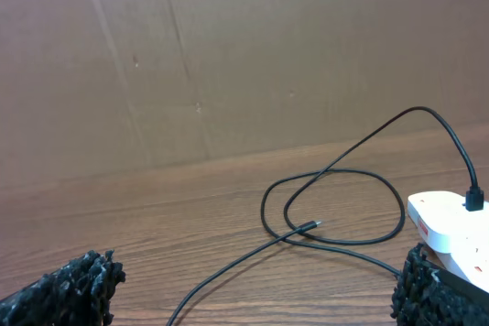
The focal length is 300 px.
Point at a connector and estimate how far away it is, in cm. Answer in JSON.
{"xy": [475, 194], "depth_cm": 27.0}
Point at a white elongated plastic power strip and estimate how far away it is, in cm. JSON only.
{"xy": [463, 233], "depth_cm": 26.5}
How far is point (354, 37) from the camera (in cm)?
52.9
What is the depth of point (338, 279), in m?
0.30
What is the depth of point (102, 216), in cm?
51.3
